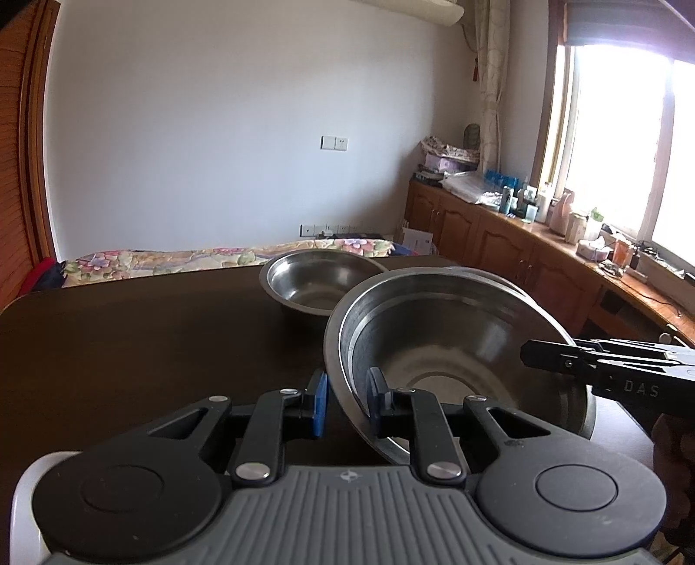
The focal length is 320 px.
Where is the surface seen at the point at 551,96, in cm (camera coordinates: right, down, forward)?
(111.3, -113.0, 125.6)

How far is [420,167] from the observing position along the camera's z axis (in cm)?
203.2

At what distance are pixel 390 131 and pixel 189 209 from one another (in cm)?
136.4

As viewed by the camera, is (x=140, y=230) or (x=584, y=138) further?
(x=140, y=230)

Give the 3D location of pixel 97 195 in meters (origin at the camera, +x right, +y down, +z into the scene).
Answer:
(-1.563, -0.642, 1.441)

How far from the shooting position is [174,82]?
4.266 feet

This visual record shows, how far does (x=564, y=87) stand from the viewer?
3.991ft

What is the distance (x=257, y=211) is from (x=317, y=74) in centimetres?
93.6

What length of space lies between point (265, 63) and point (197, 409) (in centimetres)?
198.3

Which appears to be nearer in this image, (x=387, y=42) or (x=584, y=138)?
(x=584, y=138)

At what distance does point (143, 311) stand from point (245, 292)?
113mm

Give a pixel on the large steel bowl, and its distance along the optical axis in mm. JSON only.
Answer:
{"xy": [455, 347], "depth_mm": 211}

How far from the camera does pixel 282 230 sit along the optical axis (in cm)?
201.4

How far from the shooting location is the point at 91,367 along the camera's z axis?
0.200 m

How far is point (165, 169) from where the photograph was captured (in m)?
1.549

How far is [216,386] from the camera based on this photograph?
0.708 ft

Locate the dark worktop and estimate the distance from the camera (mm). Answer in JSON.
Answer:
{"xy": [130, 338], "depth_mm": 239}

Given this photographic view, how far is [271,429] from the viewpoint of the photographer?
73 mm

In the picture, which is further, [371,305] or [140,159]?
[140,159]
